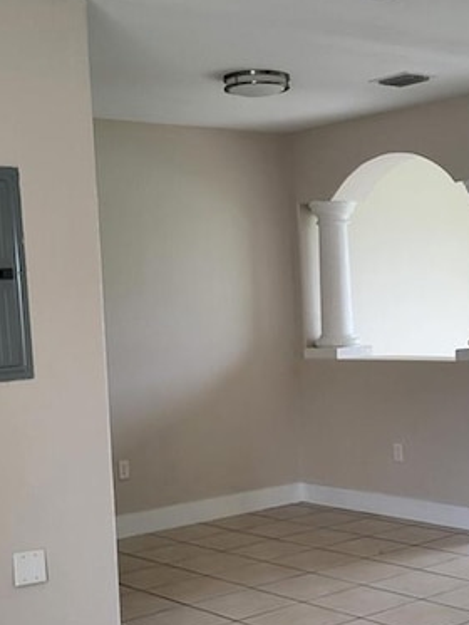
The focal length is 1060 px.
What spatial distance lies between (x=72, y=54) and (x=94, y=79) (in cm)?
135

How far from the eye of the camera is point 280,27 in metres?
4.35

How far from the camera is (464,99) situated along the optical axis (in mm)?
6045

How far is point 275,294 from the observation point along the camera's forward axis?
7150 mm

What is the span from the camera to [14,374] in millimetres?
3642

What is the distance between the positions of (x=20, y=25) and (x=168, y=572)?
9.79 ft

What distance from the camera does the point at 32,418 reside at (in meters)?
3.69

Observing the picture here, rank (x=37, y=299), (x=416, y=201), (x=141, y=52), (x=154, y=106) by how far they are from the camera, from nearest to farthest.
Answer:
(x=37, y=299) < (x=141, y=52) < (x=154, y=106) < (x=416, y=201)

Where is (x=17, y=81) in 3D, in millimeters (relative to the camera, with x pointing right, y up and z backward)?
(-740, 789, -3684)

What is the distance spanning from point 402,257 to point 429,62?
318 centimetres

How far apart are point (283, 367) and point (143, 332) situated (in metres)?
1.16

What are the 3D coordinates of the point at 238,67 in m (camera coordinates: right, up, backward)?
(0.02, 1.15, -5.05)

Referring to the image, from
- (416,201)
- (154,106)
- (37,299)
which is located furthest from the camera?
(416,201)

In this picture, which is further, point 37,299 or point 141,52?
point 141,52

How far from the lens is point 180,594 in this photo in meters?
5.08

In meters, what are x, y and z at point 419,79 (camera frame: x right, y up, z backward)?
(0.96, 1.20, -5.47)

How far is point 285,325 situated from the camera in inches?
284

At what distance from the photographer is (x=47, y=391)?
373 cm

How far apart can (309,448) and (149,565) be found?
182 centimetres

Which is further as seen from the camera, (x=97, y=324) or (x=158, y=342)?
(x=158, y=342)

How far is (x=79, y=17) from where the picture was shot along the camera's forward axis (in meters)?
3.83

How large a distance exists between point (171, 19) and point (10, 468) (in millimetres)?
1825
